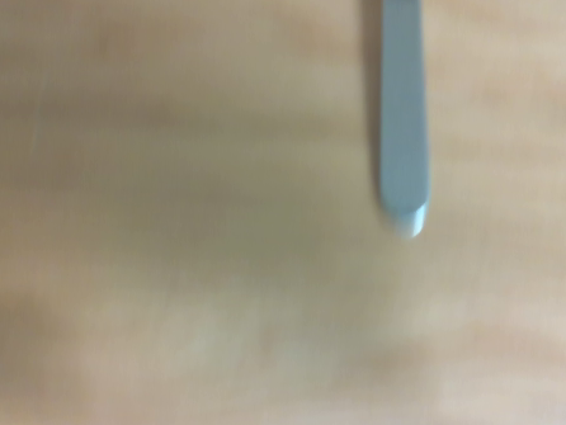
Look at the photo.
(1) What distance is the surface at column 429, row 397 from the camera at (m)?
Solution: Somewhere near 0.20 m.
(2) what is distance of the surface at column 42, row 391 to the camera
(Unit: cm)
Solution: 20 cm from the camera.
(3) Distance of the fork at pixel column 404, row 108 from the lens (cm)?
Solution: The fork at pixel column 404, row 108 sits about 21 cm away.
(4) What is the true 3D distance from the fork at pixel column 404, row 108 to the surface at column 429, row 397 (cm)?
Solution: About 8 cm.
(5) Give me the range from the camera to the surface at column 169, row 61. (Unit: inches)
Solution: Depth: 8 in.
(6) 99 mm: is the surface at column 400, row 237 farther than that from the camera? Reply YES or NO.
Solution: YES
